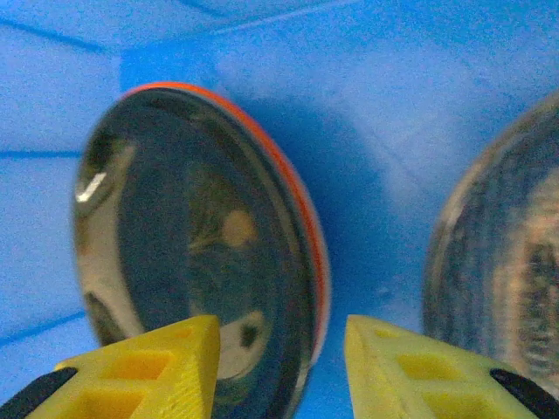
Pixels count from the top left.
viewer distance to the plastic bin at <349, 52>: 12 cm
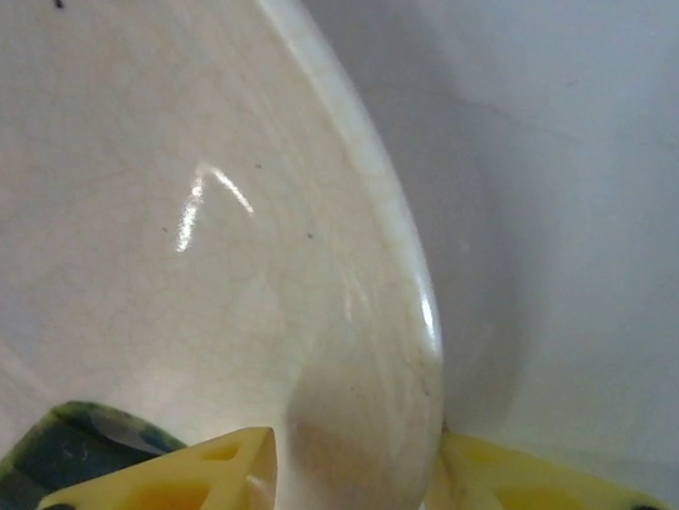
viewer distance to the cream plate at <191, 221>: 9 cm
